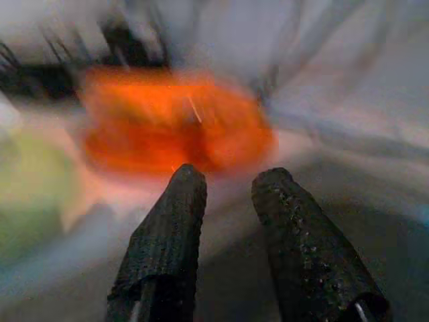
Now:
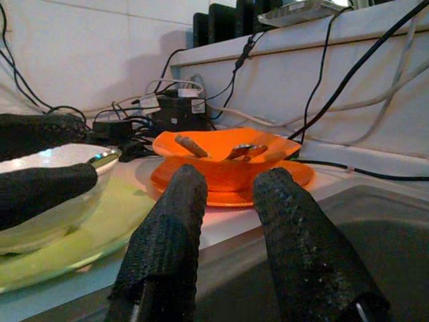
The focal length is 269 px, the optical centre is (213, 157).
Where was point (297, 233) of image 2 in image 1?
on the gripper
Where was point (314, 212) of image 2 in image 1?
on the gripper
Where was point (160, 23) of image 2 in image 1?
out of view
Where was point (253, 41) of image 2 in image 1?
out of view
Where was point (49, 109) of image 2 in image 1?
out of view
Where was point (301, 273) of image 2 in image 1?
on the gripper
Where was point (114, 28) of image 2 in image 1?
out of view
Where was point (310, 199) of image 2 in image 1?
on the gripper
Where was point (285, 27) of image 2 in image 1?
out of view
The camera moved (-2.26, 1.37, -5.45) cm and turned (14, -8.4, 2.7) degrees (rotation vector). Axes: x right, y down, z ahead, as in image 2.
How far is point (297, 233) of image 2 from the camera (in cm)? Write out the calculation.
In image 1: it moves with the camera, so can't triangulate
Depth by eye ≈ 6.7 cm
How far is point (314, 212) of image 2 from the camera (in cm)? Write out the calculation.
In image 1: it moves with the camera, so can't triangulate
Depth by eye ≈ 7.2 cm
